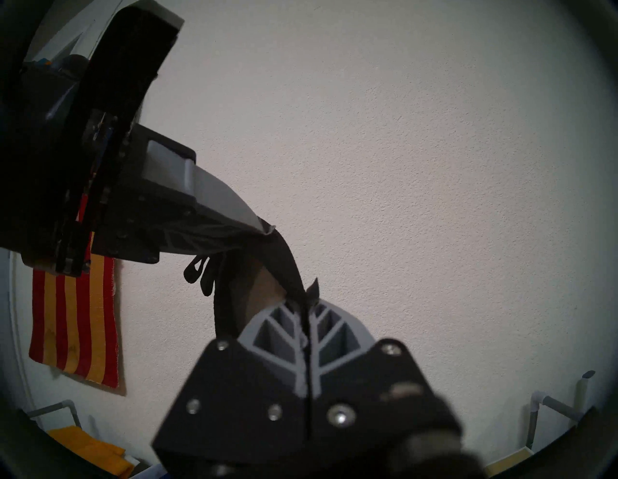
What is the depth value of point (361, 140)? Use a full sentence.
From where the picture was taken, point (361, 140) is about 392 millimeters away.
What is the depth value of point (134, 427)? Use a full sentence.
From where the picture was taken, point (134, 427) is about 356 millimeters away.
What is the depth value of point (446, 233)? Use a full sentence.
From where the picture was taken, point (446, 233) is about 343 millimeters away.
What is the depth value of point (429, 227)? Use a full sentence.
From where the picture was taken, point (429, 227) is about 349 millimeters away.
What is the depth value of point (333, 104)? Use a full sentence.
From where the picture was taken, point (333, 104) is about 413 millimeters away.
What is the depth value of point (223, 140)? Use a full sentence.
From where the picture was taken, point (223, 140) is about 435 millimeters away.
